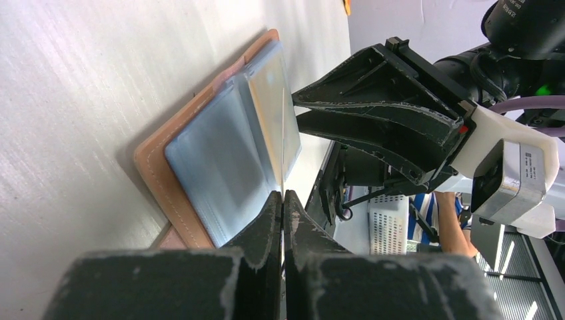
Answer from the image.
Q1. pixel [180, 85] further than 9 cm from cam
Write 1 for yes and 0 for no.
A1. 1

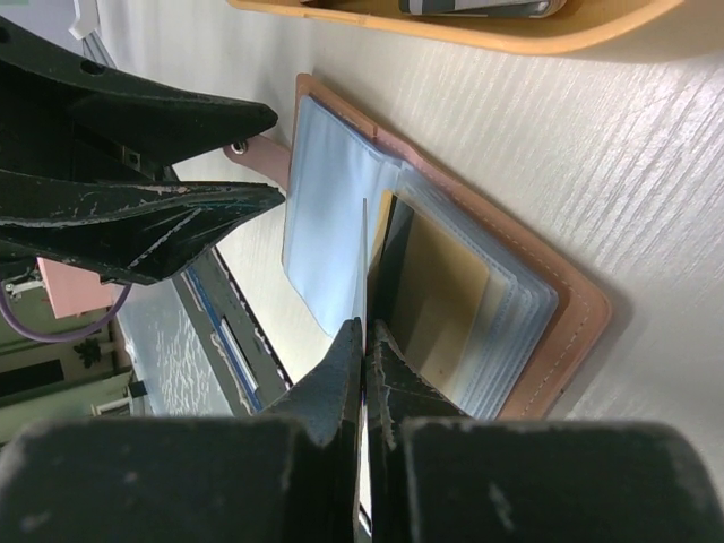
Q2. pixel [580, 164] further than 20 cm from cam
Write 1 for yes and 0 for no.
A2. 0

